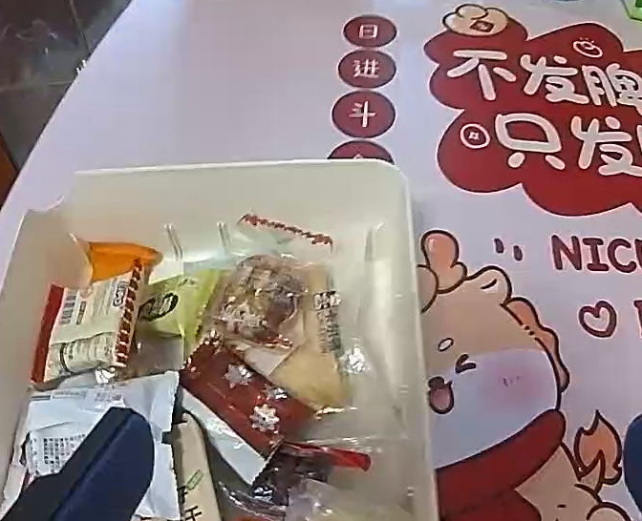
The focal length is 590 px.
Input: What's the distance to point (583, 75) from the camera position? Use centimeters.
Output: Roughly 53.0 centimeters.
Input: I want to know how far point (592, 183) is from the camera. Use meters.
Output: Roughly 0.447 meters.
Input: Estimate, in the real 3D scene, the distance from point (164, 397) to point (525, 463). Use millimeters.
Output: Roughly 214 millimeters.
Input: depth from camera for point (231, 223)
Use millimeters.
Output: Roughly 395 millimeters.
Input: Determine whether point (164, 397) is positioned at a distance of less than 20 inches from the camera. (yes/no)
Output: Yes.
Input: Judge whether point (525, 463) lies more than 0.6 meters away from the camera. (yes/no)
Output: No.
